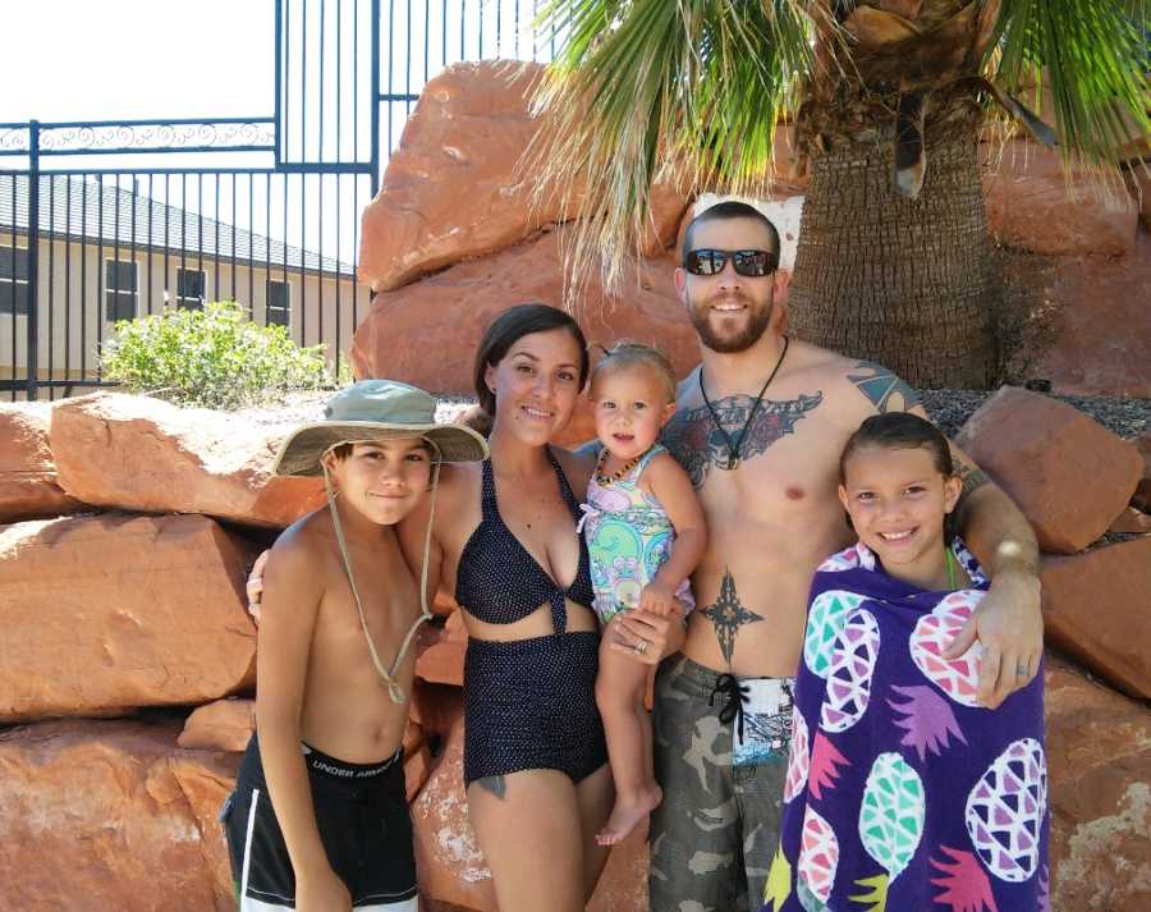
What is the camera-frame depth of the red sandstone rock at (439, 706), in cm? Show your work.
Edge pixels: (436, 682), (436, 736)
Actual span parallel to the image plane ~ 20.5 cm
Apparent span = 736 - 682 = 54 px
Focal length ~ 1130 px
Distance = focal length * actual span / apparent span = 1130 * 20.5 / 54 = 429.0 cm
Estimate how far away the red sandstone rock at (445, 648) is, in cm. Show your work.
Edge pixels: (455, 611), (445, 684)
Actual span parallel to the image plane ~ 27.0 cm
Apparent span = sqrt((455 - 445)**2 + (684 - 611)**2) = 74 px
Distance = focal length * actual span / apparent span = 1130 * 27.0 / 74 = 412.3 cm
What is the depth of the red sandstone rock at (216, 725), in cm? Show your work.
Edge pixels: (184, 725), (254, 725)
Actual span parallel to the image plane ~ 27.1 cm
Apparent span = 254 - 184 = 70 px
Distance = focal length * actual span / apparent span = 1130 * 27.1 / 70 = 437.5 cm
